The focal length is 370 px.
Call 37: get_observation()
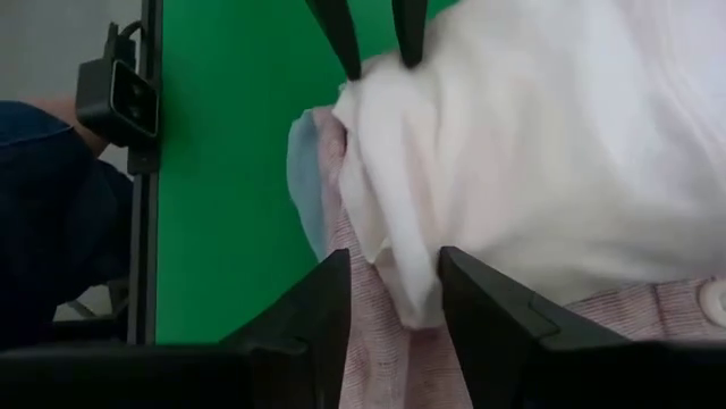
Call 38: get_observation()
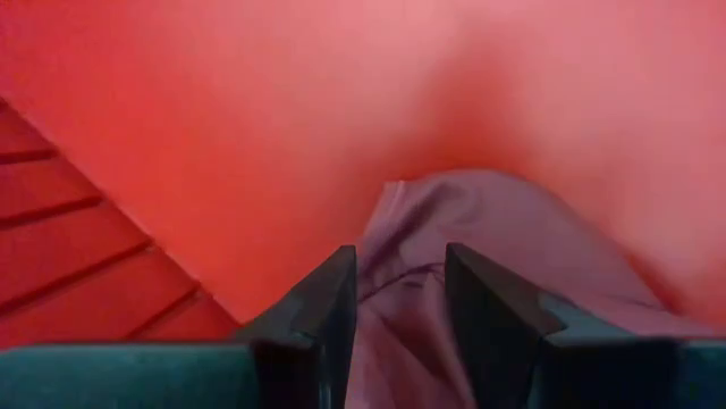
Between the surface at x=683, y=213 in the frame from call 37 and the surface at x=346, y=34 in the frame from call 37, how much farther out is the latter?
33 millimetres.
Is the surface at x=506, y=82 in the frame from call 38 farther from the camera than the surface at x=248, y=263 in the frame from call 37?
No.
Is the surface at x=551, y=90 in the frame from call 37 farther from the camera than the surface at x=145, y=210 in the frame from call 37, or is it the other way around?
The surface at x=145, y=210 in the frame from call 37.
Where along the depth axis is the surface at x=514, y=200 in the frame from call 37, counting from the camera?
105 millimetres.
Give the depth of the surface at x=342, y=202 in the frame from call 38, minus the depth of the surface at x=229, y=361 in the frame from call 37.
125 millimetres.
